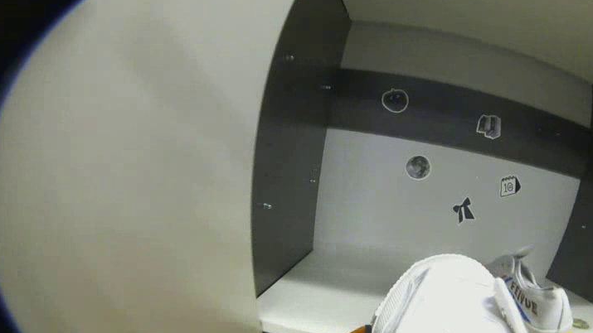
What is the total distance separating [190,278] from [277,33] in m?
0.184

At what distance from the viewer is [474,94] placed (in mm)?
336

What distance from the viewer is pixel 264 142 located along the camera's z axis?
0.214 m

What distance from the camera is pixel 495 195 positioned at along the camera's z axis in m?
0.337

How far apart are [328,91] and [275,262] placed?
0.276 meters

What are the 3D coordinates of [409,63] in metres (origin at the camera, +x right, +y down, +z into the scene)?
(0.161, -0.196, 0.371)

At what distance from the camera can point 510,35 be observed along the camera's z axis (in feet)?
0.855

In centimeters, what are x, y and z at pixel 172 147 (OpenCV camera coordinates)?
(-5.8, -1.2, 11.4)

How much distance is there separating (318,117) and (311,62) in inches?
4.09

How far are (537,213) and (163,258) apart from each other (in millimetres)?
510

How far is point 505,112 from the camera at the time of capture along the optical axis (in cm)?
31.9

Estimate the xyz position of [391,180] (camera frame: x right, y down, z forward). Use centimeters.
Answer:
(14.9, 2.5, 40.1)

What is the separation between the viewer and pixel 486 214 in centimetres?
34.4

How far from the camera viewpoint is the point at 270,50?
0.173m

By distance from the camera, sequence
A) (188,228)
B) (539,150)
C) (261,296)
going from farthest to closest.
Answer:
(539,150), (261,296), (188,228)

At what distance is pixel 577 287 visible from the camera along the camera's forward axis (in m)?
0.193

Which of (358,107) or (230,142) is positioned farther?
(358,107)

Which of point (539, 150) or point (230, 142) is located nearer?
point (230, 142)

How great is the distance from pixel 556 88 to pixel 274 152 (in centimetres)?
46.5

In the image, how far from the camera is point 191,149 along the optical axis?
12.8 cm

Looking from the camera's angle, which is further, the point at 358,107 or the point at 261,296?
the point at 358,107

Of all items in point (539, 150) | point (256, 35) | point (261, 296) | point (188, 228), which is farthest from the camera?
point (539, 150)

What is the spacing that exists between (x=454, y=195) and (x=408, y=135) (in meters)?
0.134
